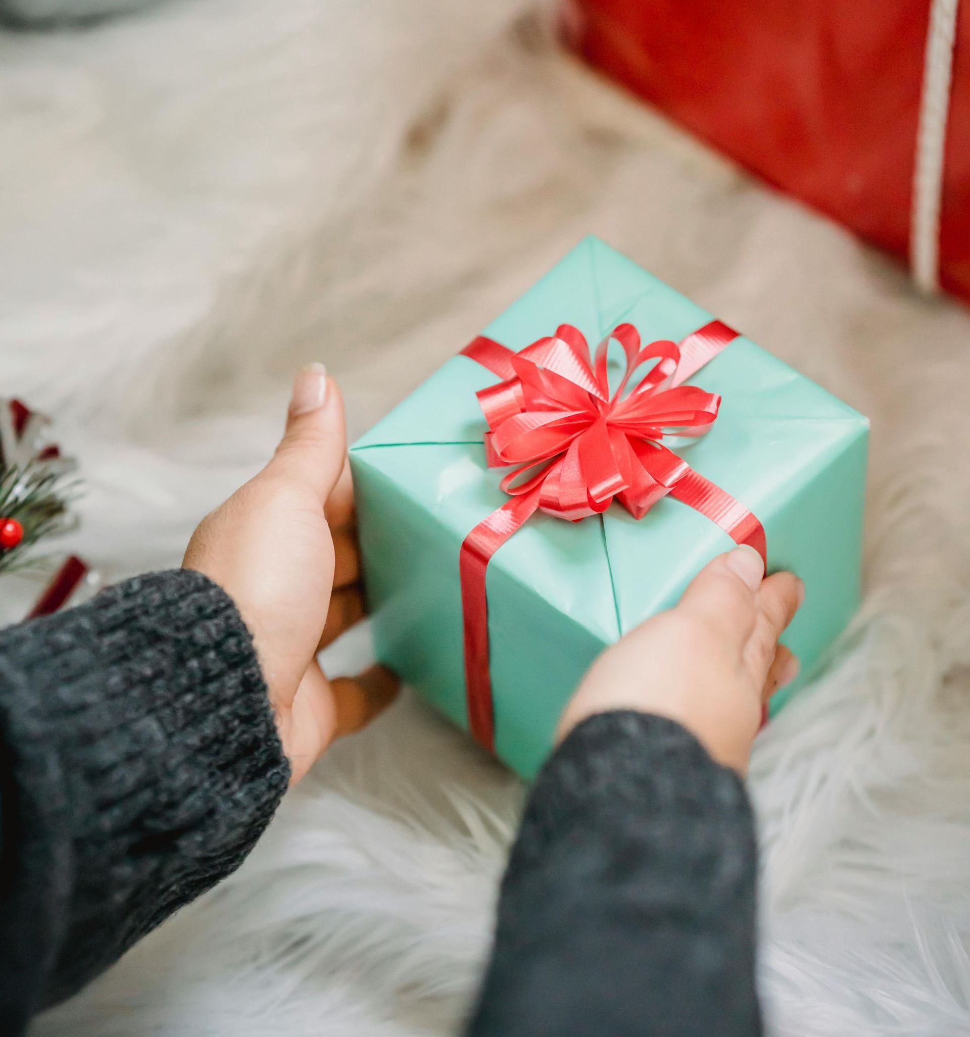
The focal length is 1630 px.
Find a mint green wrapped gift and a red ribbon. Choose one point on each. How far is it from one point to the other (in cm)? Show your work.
Mint green wrapped gift: at (612, 544), depth ≈ 47.7 cm
Red ribbon: at (586, 454), depth ≈ 47.8 cm
Difference across the image ≈ 2.7 cm
Depth difference = 47.8 − 47.7 = 0.1 cm
Distance = √(difference across the image² + depth difference²) = √(2.7² + 0.1²) = 2.7 cm
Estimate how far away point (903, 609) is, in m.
0.570
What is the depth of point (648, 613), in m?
0.465
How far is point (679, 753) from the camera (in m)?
0.413
